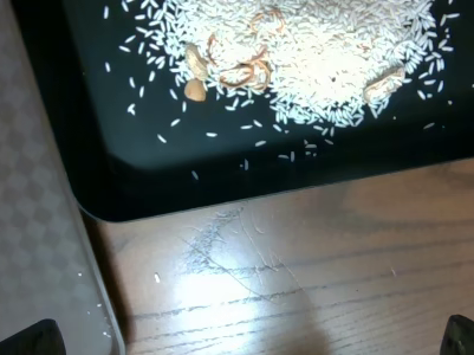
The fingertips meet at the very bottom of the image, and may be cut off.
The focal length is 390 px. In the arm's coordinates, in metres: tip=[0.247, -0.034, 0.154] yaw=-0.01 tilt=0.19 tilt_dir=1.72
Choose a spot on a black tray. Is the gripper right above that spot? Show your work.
Black tray: at (134, 182)
Going straight down, the gripper lands at: (253, 202)
Offset right in the picture ≈ -0.080 m
Offset up in the picture ≈ 0.013 m
Picture right, in the arm's axes = (cos(yaw), sin(yaw)) = (cos(-0.01), sin(-0.01)) = (1.000, -0.010)
Picture up, in the arm's axes = (-sin(yaw), cos(yaw)) = (0.010, 1.000)
Move = offset right × picture right + offset up × picture up = -0.080 × (1.000, -0.010) + 0.013 × (0.010, 1.000) = (-0.080, 0.014) m
Goal = tip + move = (0.247, -0.034) + (-0.080, 0.014) = (0.167, -0.020) m
Length of the move = √((-0.080)² + 0.014²) = 0.081 m
Lined up (within 0.02 m)? 0.081 ≥ 0.02, so no
